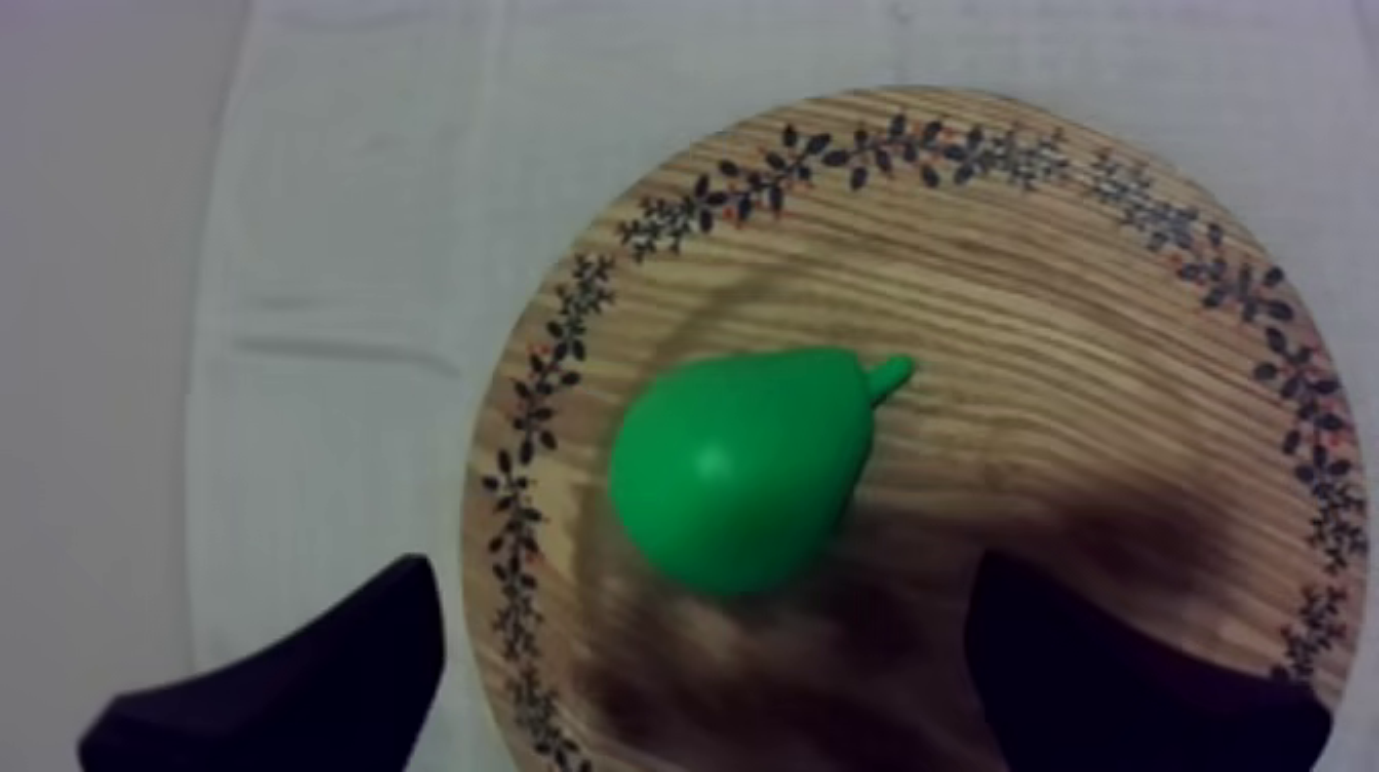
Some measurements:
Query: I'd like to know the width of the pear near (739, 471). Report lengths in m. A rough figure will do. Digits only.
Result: 0.07
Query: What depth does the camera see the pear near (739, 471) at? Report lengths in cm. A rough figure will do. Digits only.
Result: 22
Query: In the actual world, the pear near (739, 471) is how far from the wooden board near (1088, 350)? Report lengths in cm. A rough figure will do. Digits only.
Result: 12
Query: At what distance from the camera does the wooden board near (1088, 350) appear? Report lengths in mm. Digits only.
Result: 231
